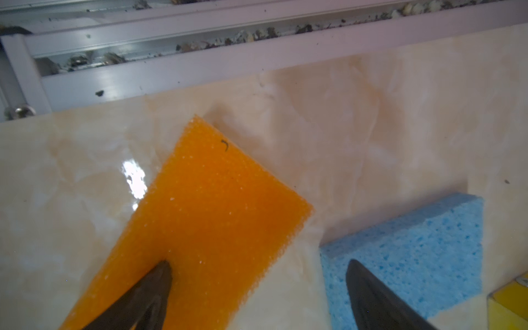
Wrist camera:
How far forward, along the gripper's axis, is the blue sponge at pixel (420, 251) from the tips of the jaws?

about 0.9 in

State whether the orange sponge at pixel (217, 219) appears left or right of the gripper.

left

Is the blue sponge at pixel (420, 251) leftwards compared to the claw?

no

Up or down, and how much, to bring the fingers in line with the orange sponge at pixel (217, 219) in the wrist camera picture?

up by 1.1 in

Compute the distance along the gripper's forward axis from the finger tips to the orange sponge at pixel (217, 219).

about 0.2 in

